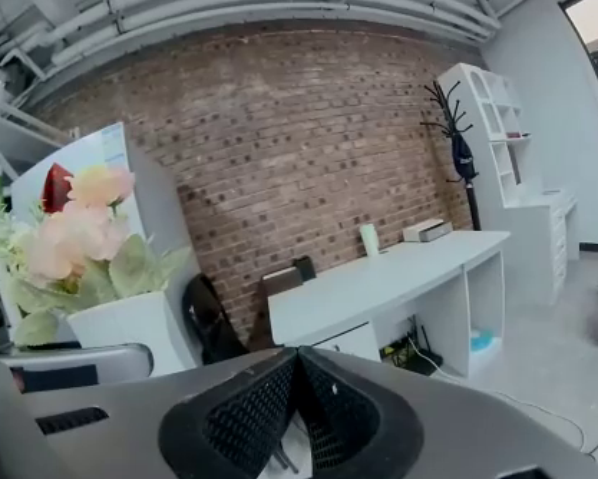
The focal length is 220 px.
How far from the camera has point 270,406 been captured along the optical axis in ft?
0.26

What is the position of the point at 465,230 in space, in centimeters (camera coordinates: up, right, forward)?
(8.3, 139.5, 156.9)

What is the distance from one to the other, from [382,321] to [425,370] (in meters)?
0.41

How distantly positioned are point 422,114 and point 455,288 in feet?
4.41

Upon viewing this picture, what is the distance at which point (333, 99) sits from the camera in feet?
4.15

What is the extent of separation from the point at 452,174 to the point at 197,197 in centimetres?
187.0

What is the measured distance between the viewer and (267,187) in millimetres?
1197

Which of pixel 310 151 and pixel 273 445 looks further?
pixel 310 151

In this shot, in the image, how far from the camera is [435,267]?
0.84 m

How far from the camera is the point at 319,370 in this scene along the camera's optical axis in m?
0.09

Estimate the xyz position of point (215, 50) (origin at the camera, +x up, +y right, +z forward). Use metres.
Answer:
(1.212, -0.526, 1.085)

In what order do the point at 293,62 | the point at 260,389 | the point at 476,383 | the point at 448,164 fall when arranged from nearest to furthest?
the point at 260,389 → the point at 476,383 → the point at 293,62 → the point at 448,164

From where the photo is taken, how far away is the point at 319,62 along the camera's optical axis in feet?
4.05

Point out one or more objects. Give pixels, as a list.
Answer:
- flowers (76, 240)

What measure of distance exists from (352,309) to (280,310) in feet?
1.03

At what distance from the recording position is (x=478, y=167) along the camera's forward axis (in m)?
1.39

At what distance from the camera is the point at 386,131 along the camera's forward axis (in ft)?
4.47

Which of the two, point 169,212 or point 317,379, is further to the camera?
point 169,212
